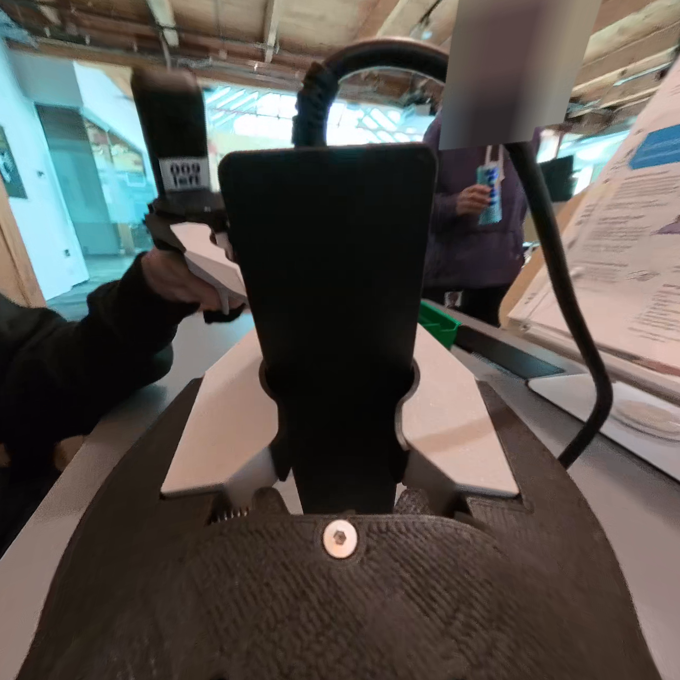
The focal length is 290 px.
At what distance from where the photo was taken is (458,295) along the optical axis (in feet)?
3.538

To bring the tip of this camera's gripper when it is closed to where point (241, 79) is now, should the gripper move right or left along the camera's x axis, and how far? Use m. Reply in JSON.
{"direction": "left", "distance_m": 1.485}

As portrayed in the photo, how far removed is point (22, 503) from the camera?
289 millimetres

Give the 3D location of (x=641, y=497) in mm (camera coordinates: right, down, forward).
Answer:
(275, 144, 260)

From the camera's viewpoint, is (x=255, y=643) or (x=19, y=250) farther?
(x=19, y=250)

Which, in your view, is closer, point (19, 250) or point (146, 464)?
point (146, 464)

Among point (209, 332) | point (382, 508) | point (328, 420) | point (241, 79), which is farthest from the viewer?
point (241, 79)

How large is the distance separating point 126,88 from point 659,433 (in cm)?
738.6

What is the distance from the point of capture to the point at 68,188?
4.258 metres

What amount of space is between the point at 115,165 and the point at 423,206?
21.860ft

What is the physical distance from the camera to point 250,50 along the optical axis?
13.577 ft

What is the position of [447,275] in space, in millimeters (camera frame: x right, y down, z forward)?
(395, -237, 1052)

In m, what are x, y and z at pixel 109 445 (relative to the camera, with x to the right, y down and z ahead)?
(-0.244, 0.112, 0.302)

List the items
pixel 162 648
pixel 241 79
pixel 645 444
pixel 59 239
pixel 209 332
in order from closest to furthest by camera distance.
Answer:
pixel 162 648 → pixel 645 444 → pixel 209 332 → pixel 59 239 → pixel 241 79

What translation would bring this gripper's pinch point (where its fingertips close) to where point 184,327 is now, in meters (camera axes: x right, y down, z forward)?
(-0.354, -0.015, 0.497)

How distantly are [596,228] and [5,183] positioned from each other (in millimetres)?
5180

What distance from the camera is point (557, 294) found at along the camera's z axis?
0.272ft

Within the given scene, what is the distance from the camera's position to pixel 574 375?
0.467 m

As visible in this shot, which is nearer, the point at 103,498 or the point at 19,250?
the point at 103,498

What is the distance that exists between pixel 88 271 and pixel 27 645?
6.266 meters

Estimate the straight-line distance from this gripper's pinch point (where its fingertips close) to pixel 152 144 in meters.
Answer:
0.206

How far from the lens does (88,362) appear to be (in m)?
0.311

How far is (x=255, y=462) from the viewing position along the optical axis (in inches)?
2.62

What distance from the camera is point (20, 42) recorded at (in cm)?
334.8

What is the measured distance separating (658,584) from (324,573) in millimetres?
297

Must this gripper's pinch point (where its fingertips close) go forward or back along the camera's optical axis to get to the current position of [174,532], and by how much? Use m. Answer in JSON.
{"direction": "back", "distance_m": 0.099}

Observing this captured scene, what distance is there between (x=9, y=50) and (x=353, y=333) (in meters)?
6.122
